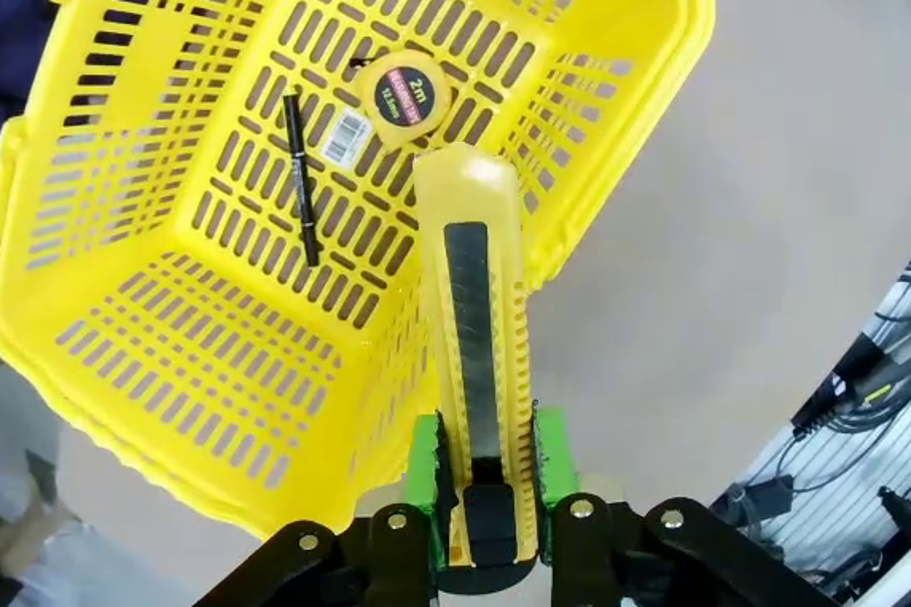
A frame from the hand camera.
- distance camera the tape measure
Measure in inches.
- Approx. 14.3 inches.
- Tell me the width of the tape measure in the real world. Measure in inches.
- Approx. 2.2 inches.
